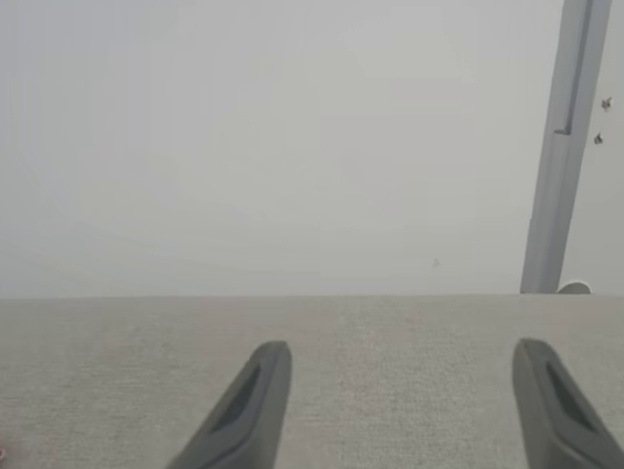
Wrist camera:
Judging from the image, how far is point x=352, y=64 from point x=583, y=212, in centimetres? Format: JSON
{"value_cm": 34.5}

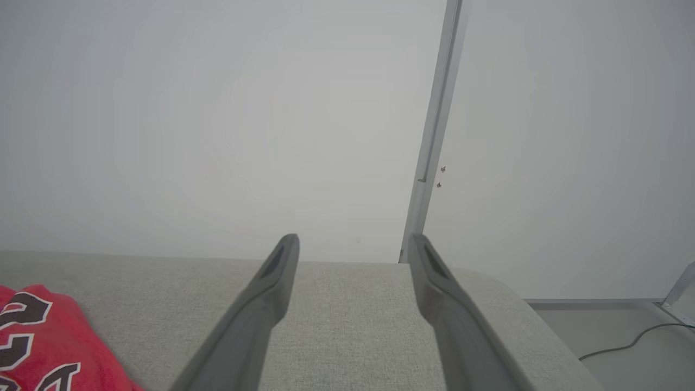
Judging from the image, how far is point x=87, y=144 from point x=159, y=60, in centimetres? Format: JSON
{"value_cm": 21.4}

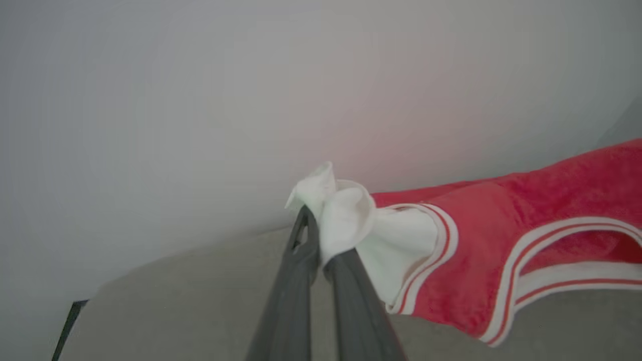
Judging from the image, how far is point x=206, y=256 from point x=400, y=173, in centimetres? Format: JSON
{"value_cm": 33.2}

